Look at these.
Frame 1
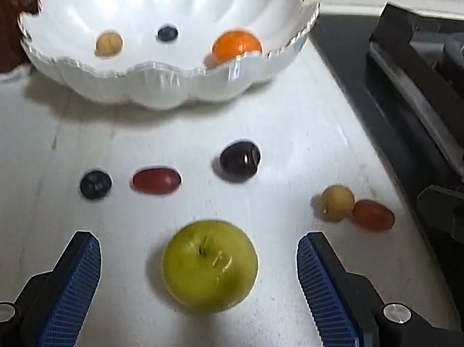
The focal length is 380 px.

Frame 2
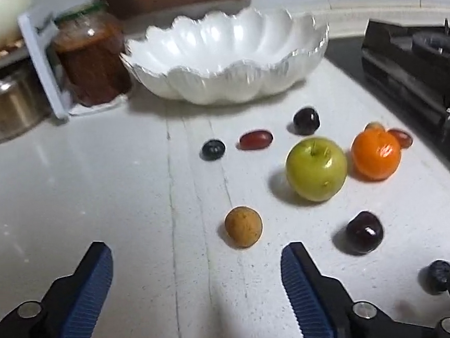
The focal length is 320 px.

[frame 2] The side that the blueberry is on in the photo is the right.
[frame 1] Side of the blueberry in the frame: left.
